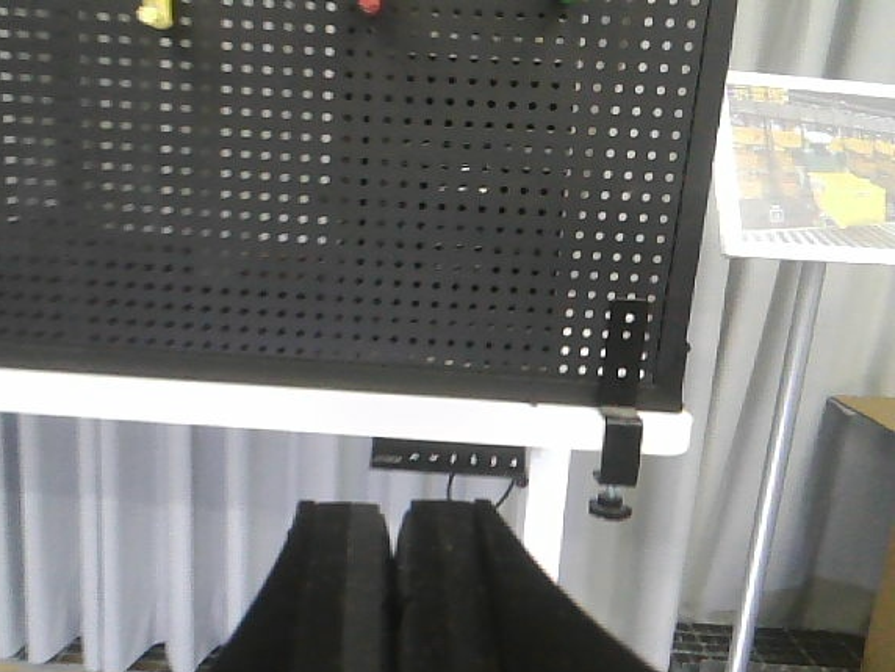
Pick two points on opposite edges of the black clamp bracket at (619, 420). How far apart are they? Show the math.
Physical span ≈ 18.5 cm
Opposite edges: (612, 519), (628, 299)
Span in pixels = √((628 - 612)² + (519 - 299)²) = 221 px
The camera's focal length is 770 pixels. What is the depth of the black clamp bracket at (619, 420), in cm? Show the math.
Distance from the camera = focal length × physical span / span in pixels = 770 × 18.5 / 221 = 64.5 cm
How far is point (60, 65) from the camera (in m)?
0.62
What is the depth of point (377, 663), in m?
0.08
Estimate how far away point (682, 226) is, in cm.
62.1
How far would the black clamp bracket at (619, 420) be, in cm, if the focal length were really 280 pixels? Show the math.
Distance from the camera = focal length × physical span / span in pixels = 280 × 18.5 / 221 = 23.4 cm
